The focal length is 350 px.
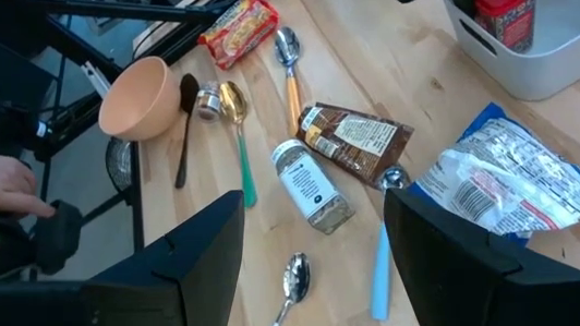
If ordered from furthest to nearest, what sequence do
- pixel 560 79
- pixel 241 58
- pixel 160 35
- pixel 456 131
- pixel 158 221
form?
1. pixel 160 35
2. pixel 241 58
3. pixel 158 221
4. pixel 456 131
5. pixel 560 79

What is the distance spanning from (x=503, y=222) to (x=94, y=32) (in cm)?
258.4

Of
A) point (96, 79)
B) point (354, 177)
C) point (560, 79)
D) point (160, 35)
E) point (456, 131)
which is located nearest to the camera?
point (560, 79)

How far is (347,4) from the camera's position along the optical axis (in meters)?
0.52

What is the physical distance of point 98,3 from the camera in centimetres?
57.0

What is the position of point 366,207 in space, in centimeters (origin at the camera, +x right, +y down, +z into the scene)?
(8.1, 4.7, 37.9)

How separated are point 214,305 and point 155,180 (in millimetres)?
529

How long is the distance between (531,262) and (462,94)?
1.175ft

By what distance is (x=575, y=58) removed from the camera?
289 millimetres

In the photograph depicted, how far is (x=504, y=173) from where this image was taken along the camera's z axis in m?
0.28

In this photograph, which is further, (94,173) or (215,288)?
(94,173)

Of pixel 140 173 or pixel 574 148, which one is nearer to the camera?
pixel 574 148

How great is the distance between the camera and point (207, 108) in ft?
1.72

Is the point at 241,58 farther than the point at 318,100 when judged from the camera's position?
Yes

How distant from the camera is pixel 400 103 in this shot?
16.15 inches

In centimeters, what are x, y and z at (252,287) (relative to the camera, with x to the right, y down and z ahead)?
(-4.3, 14.0, 40.6)

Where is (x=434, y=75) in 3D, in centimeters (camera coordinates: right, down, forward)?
(16.6, -10.0, 40.4)

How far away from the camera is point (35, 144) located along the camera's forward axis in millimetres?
744

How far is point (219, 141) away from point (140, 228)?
0.586 ft

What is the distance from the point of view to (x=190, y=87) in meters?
0.59

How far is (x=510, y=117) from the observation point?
13.58 inches

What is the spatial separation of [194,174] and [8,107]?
1.460ft

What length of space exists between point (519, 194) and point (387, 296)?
143 millimetres
